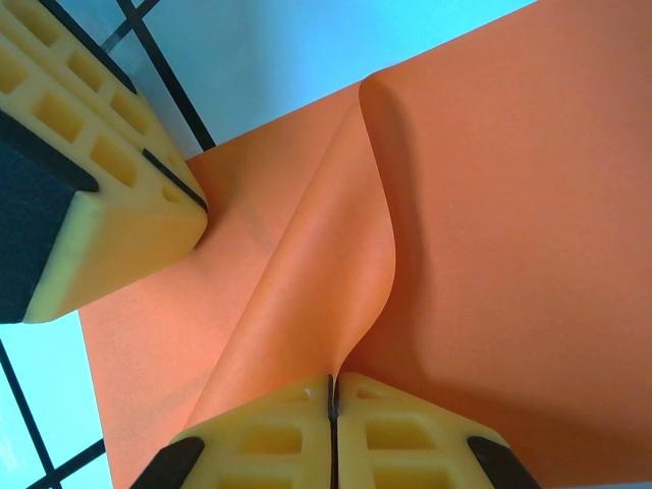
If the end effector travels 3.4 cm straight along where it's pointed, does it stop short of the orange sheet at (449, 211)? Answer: no
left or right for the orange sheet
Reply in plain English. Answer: From the hand's current position, the orange sheet is to the right.
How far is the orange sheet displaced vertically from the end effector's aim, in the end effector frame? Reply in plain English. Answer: On the wrist cam picture, the orange sheet is away from where the fingers aim, vertically, by 4 cm up.
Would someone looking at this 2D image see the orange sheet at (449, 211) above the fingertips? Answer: Yes.
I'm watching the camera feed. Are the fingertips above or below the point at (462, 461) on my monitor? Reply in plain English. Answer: In the photo, the fingertips are above the point at (462, 461).
